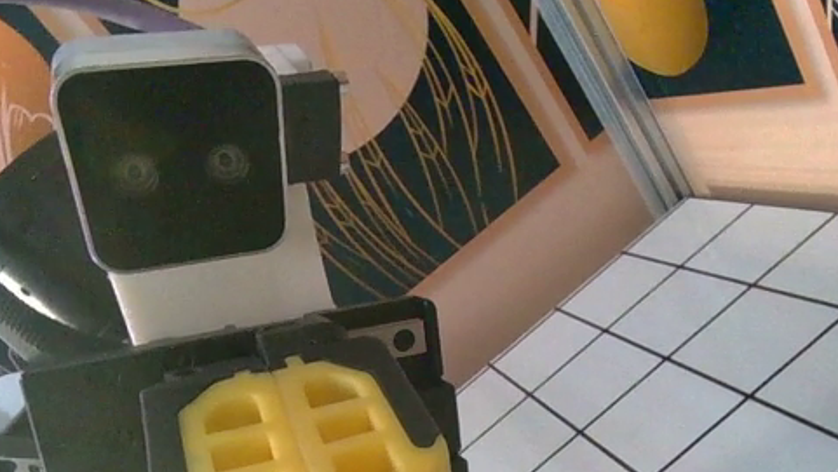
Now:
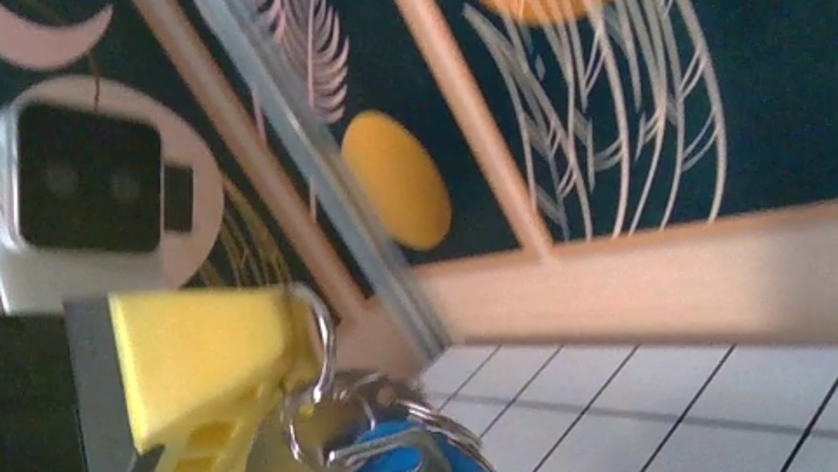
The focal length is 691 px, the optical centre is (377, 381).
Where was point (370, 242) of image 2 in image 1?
[600, 68]
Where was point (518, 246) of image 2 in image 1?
[799, 78]
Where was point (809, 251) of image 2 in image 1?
out of view
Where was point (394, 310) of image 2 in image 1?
[624, 152]
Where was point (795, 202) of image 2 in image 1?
out of view
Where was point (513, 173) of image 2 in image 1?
out of view
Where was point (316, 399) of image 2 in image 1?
moved
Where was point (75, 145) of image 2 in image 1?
moved
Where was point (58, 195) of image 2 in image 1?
moved
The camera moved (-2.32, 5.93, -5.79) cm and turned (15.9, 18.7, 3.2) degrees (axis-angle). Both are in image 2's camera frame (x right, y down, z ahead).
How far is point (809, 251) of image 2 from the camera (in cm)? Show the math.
In image 1: out of view, so can't triangulate
Estimated depth ≈ 53.1 cm
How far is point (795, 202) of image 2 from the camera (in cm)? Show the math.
In image 1: out of view, so can't triangulate
Estimated depth ≈ 51.5 cm
